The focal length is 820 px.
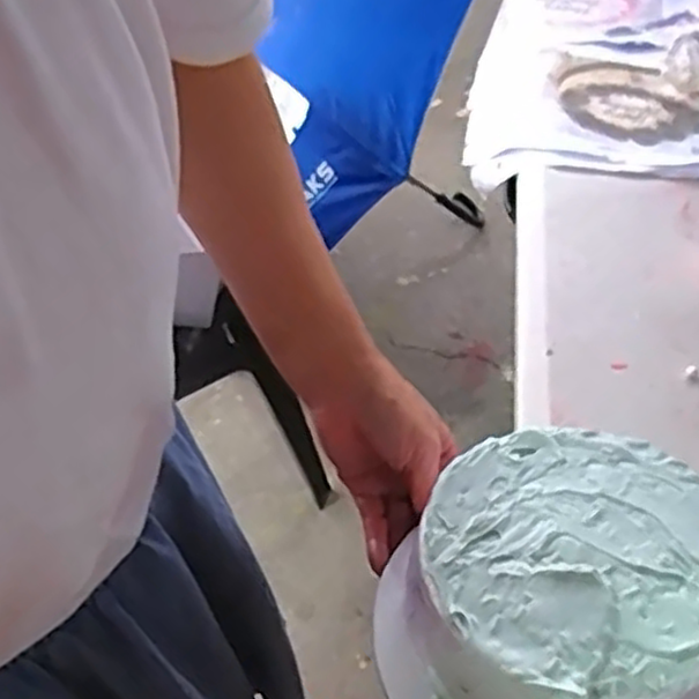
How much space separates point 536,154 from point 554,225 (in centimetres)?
9.1

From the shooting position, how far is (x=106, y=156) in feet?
0.798

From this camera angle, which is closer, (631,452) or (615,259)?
(631,452)

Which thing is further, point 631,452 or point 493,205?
point 493,205

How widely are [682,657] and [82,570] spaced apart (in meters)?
0.253

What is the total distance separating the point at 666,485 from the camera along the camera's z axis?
0.390 meters

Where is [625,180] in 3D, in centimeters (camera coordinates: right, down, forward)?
(23.5, -13.9, 70.5)

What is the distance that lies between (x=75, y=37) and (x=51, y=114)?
0.068ft

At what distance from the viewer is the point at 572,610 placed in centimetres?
33.8

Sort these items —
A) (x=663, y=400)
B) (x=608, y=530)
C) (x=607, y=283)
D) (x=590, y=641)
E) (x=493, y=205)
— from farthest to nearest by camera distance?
1. (x=493, y=205)
2. (x=607, y=283)
3. (x=663, y=400)
4. (x=608, y=530)
5. (x=590, y=641)

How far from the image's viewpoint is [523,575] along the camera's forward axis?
0.353 m

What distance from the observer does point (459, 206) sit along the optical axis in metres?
1.862

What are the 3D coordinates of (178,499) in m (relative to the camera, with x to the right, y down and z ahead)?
(-0.108, 0.098, 0.518)

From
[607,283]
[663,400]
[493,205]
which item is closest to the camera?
[663,400]

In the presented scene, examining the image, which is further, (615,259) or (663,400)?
(615,259)

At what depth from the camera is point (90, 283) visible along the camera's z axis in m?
0.249

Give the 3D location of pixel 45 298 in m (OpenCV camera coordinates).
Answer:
(-0.084, -0.013, 0.235)

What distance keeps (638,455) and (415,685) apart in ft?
0.537

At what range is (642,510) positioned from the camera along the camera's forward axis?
14.89 inches

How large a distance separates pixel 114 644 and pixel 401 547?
0.565ft

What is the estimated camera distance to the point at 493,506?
384mm

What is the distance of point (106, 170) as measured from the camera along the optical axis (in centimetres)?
24.4

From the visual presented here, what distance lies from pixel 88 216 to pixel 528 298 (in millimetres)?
434
